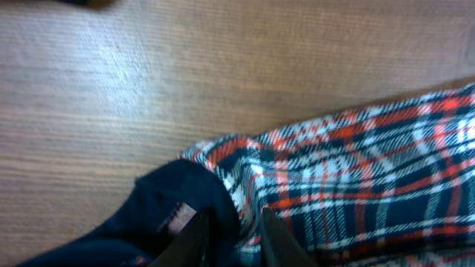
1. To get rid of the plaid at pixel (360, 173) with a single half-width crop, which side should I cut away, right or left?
right
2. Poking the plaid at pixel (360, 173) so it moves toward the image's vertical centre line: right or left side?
right
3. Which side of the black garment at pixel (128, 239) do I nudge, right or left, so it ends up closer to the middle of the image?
left
